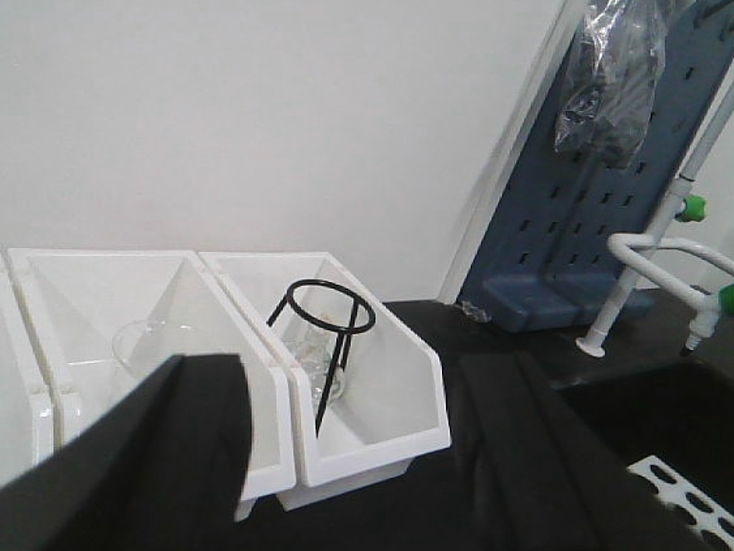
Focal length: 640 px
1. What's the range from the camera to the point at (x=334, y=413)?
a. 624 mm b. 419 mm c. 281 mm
a
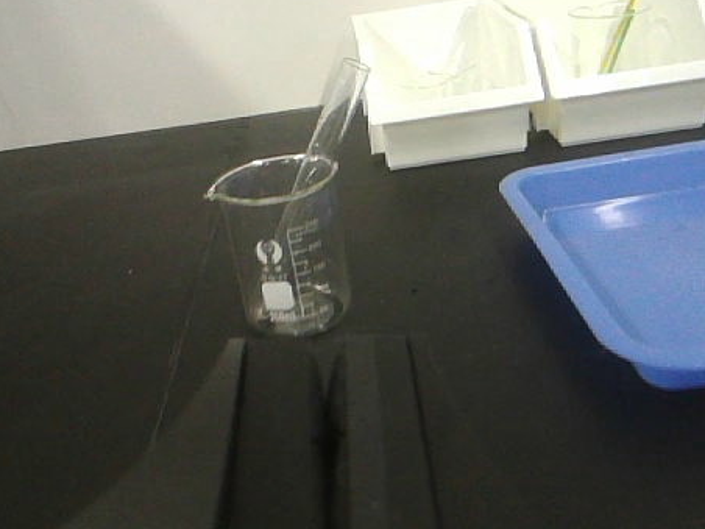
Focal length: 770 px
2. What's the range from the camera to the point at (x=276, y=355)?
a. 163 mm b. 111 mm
b
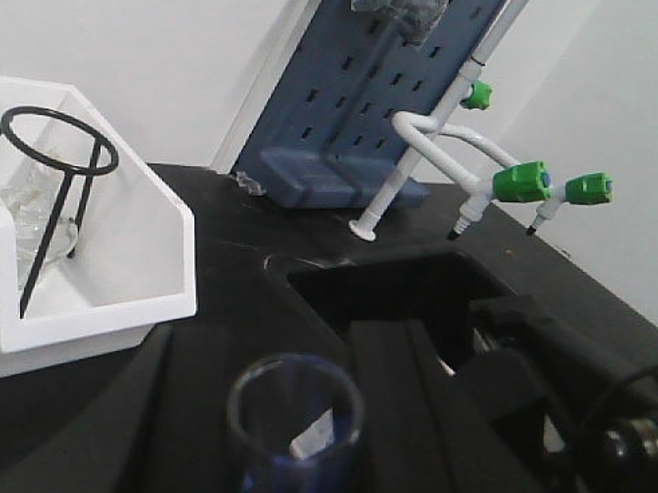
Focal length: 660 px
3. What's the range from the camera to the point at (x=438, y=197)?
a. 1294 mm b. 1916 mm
a
